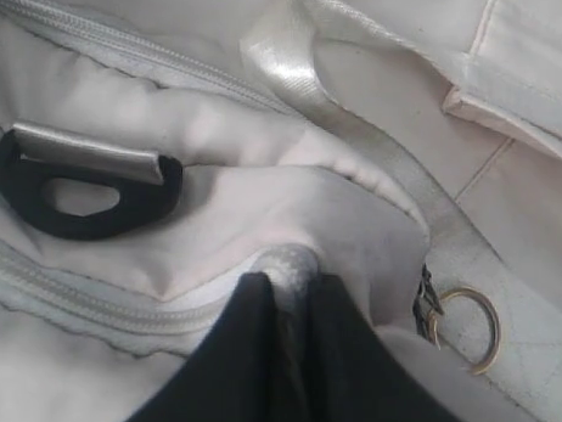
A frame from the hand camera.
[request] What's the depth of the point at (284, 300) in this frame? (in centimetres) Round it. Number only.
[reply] 11
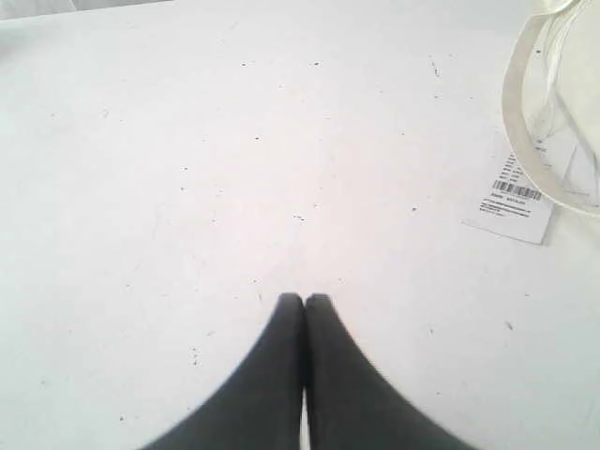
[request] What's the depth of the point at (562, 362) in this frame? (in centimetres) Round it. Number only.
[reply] 21
